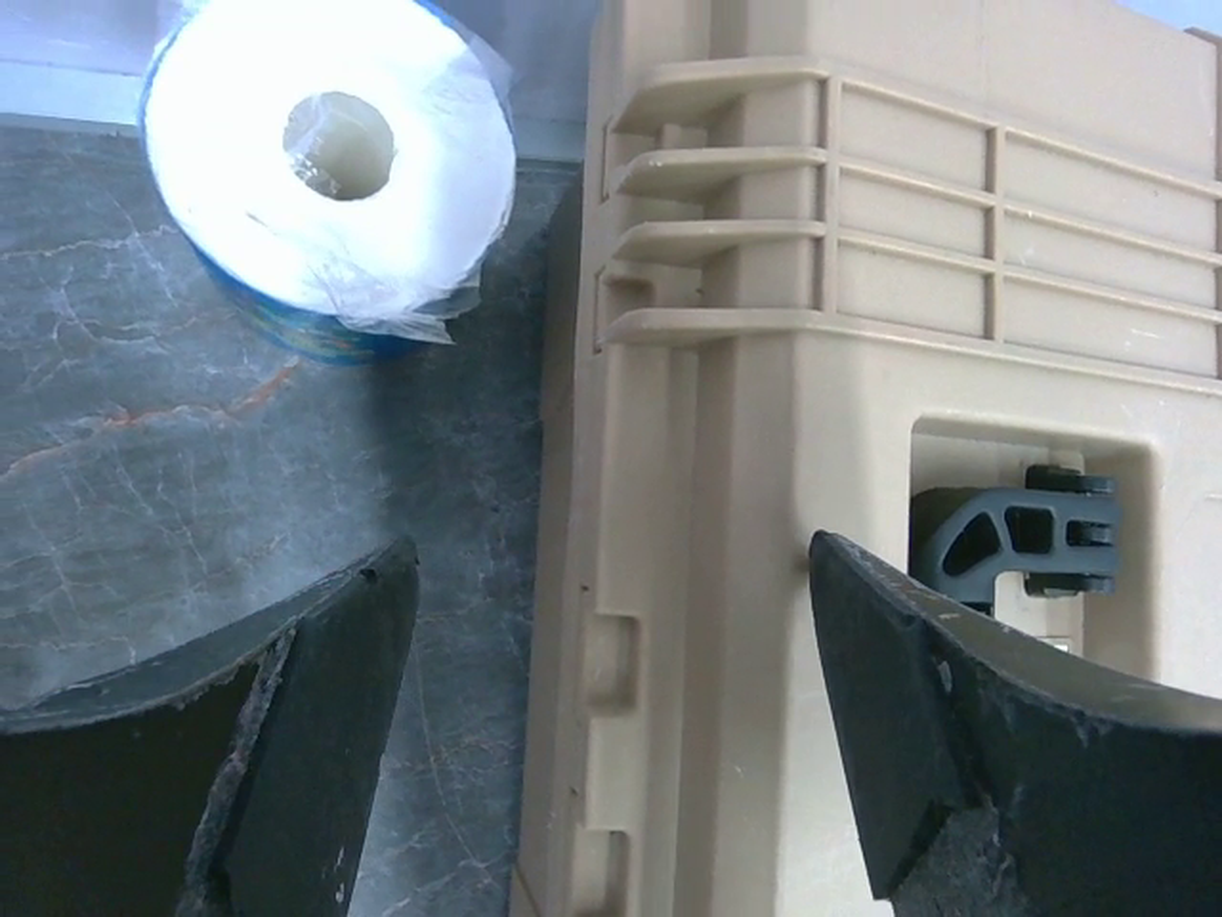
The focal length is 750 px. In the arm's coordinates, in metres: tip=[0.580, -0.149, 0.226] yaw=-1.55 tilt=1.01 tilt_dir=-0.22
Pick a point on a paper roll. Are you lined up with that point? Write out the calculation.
Paper roll: pixel (329, 142)
Going straight down, the gripper lands at: (587, 557)
Offset right in the image ≈ -0.058 m
Offset up in the image ≈ 0.129 m
Image right, in the arm's axes = (cos(yaw), sin(yaw)) = (cos(-1.55), sin(-1.55)) = (0.021, -1.000)
Image up, in the arm's axes = (-sin(yaw), cos(yaw)) = (1.000, 0.021)
Move = offset right * image right + offset up * image up = -0.058 * (0.021, -1.000) + 0.129 * (1.000, 0.021) = (0.128, 0.061) m
New position = tip + move = (0.580, -0.149) + (0.128, 0.061) = (0.708, -0.088) m
Distance to move = sqrt(0.128^2 + 0.061^2) = 0.142 m
Lined up (within 0.02 m)? 0.142 >= 0.02, so no
